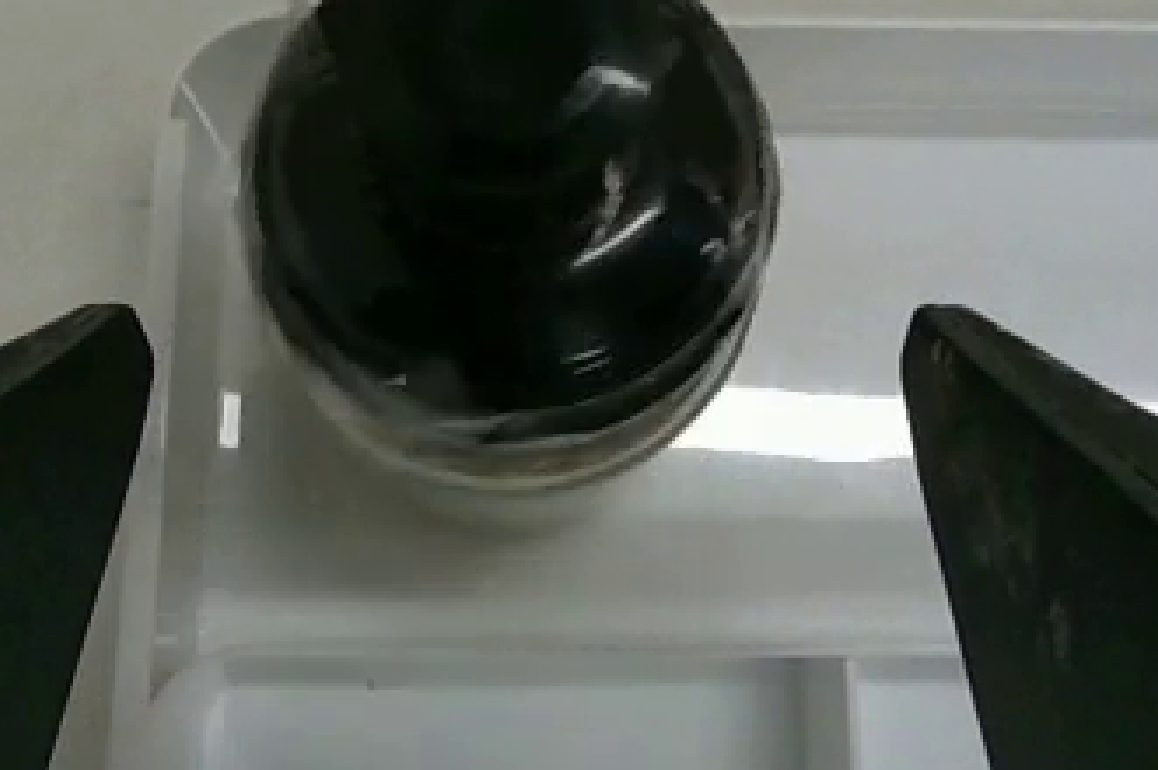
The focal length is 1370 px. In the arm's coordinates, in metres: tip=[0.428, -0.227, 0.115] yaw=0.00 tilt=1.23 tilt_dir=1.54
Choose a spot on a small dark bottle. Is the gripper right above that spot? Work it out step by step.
Small dark bottle: pixel (505, 201)
Where the gripper would land: (518, 339)
Offset right in the picture ≈ -0.002 m
Offset up in the picture ≈ 0.009 m
Picture right, in the arm's axes = (cos(yaw), sin(yaw)) = (cos(0.00), sin(0.00)) = (1.000, 0.000)
Picture up, in the arm's axes = (-sin(yaw), cos(yaw)) = (0.000, 1.000)
Move = offset right · picture right + offset up · picture up = -0.002 · (1.000, 0.000) + 0.009 · (0.000, 1.000) = (-0.002, 0.009) m
Target = tip + move = (0.428, -0.227) + (-0.002, 0.009) = (0.426, -0.218) m
Length of the move = √((-0.002)² + 0.009²) = 0.009 m
Lined up (within 0.02 m)? 0.009 < 0.02, so yes
